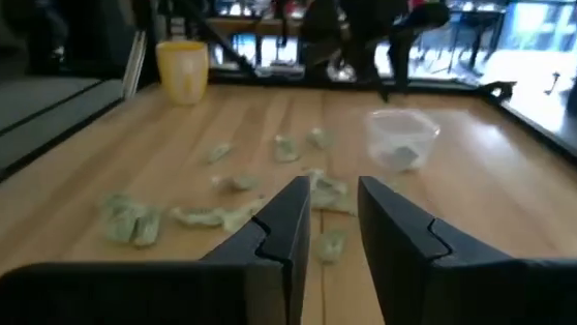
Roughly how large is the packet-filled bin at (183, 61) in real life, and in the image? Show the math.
Physical size ≈ 11.8 cm
Edge pixels: (182, 40), (182, 104)
Size in the image = 104 − 40 = 64 px
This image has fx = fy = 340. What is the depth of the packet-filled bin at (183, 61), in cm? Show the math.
Depth = focal length × physical size ÷ size in the image = 340 × 11.8 ÷ 64 = 62.7 cm
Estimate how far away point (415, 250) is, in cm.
6.8
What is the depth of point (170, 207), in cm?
35.3
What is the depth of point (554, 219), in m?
0.363
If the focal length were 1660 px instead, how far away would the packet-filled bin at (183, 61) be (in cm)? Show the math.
Depth = focal length × physical size ÷ size in the image = 1660 × 11.8 ÷ 64 = 306.1 cm
